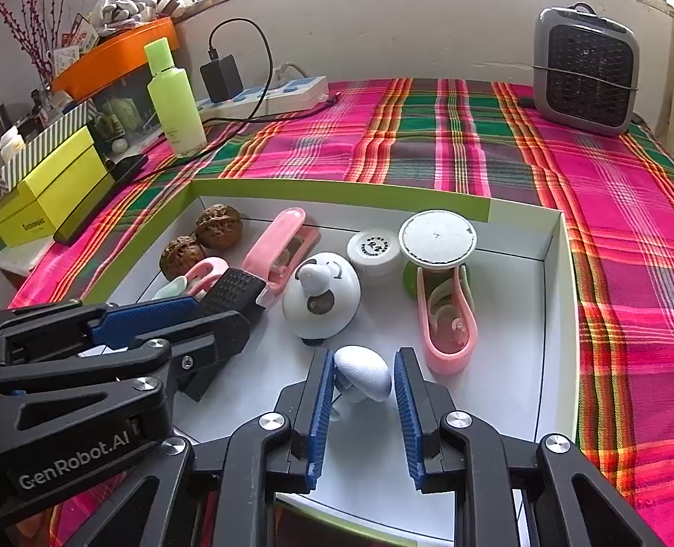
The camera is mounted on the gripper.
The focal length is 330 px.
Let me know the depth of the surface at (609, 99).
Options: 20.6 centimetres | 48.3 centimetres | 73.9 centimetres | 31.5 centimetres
20.6 centimetres
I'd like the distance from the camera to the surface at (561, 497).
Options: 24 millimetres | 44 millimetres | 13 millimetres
44 millimetres
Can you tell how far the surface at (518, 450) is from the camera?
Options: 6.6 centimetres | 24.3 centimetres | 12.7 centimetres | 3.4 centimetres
6.6 centimetres
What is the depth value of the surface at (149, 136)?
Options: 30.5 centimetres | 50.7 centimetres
50.7 centimetres
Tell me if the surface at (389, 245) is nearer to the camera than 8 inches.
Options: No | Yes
Yes
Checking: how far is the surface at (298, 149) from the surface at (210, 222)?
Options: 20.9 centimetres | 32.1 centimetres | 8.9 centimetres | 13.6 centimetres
13.6 centimetres
